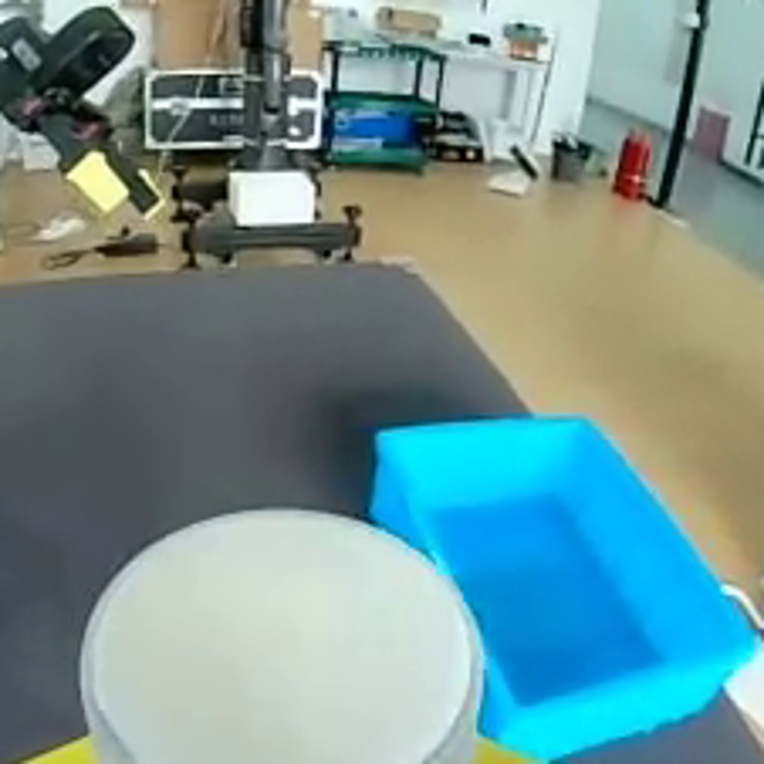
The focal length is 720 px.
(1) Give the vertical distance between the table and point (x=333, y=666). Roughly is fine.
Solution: 28 cm
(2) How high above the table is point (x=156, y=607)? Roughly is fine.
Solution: 27 cm
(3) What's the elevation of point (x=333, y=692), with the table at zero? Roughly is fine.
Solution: 28 cm
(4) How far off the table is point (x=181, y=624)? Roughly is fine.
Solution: 27 cm
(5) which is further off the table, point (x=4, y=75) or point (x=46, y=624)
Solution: point (x=4, y=75)
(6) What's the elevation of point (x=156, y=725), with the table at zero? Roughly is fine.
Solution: 27 cm
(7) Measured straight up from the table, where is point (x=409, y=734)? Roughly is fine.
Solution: 28 cm
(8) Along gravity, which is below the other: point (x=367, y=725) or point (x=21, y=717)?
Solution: point (x=21, y=717)
